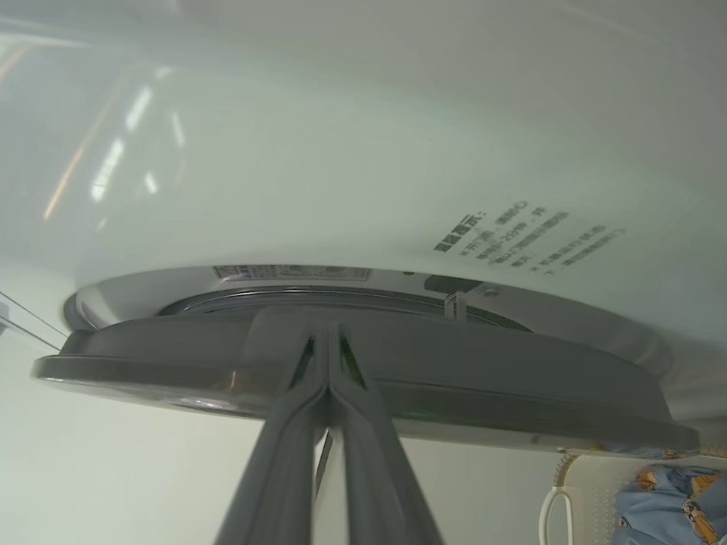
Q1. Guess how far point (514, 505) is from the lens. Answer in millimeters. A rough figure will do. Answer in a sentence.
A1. Point (514, 505) sits about 738mm away.

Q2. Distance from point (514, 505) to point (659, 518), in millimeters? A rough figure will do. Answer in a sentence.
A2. I get 347mm.

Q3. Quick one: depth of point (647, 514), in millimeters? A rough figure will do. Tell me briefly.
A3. About 452mm.

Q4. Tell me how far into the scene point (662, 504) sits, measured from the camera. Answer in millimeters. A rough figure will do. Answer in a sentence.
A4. It's about 446mm away.

